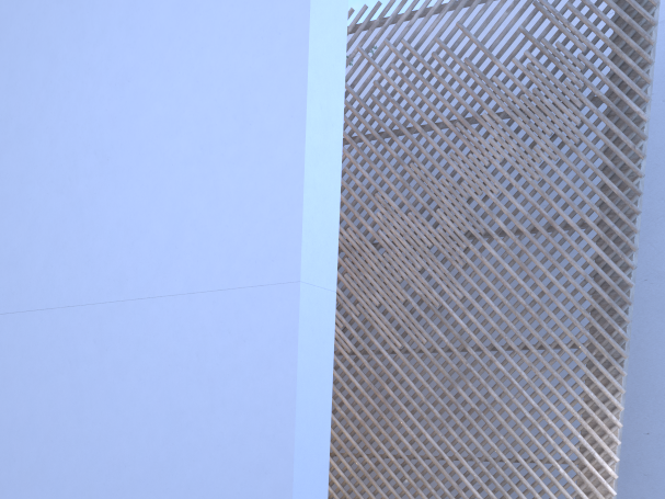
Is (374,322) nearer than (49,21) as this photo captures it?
No

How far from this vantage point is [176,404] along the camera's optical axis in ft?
9.95

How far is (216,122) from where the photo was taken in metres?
3.14

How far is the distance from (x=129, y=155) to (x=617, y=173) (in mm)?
4013

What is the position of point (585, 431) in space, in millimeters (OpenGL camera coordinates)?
(1737, -1195, -6235)

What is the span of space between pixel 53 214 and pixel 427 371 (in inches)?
149

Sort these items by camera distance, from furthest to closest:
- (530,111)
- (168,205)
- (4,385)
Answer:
1. (530,111)
2. (4,385)
3. (168,205)

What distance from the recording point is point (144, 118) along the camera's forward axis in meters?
3.33

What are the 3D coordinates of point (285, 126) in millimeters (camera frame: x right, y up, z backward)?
(-143, 333, -2972)

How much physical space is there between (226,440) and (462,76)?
610 cm

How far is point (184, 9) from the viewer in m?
3.30

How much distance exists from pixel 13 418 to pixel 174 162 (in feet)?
3.90

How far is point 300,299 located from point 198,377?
0.46 m

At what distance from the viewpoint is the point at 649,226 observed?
732 centimetres

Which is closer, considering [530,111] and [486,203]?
[530,111]

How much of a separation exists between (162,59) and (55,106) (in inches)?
21.4

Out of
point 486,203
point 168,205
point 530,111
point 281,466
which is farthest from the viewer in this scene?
point 486,203

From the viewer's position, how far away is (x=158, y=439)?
3.06 metres

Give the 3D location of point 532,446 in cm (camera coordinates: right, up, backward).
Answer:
(165, -154, -739)

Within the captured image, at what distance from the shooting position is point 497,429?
21.3 ft

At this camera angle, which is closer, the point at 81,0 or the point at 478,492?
the point at 81,0

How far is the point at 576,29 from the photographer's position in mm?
6831

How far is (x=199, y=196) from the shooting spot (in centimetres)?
313
